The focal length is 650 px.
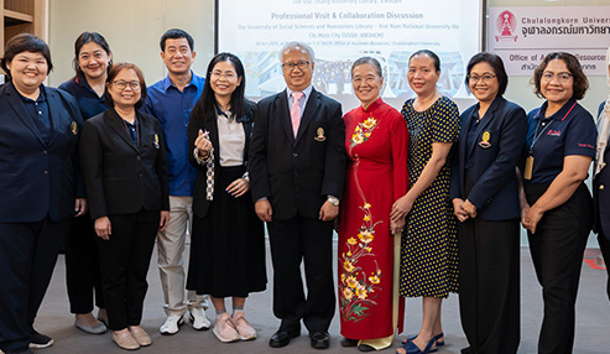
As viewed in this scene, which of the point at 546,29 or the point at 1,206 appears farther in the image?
the point at 546,29

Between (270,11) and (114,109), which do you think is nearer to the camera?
(114,109)

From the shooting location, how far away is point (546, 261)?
2750 mm

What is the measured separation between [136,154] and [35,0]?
3250mm

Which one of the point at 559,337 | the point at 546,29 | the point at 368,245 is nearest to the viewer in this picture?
the point at 559,337

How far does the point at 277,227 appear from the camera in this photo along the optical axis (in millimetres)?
3337

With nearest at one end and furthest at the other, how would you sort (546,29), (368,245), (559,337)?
(559,337) → (368,245) → (546,29)

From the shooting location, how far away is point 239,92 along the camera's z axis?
3.43 m

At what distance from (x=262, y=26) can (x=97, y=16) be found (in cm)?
164

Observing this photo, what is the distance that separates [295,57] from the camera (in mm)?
3273

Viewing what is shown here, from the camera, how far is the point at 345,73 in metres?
6.07

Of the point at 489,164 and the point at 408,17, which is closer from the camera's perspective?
the point at 489,164

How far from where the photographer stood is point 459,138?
3.03 metres

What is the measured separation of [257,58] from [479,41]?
2.07 m

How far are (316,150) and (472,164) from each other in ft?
2.55

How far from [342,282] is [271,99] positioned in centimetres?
100

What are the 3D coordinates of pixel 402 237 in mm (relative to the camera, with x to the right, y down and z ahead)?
(483, 296, 3201)

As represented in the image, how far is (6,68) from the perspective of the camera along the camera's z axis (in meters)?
3.20

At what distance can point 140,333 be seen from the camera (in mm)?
3489

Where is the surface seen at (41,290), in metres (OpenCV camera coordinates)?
(-1.29, 0.56, 3.36)

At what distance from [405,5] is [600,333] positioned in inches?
136

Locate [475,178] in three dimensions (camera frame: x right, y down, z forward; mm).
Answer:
(774, 9, 2904)

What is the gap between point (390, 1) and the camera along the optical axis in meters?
5.91
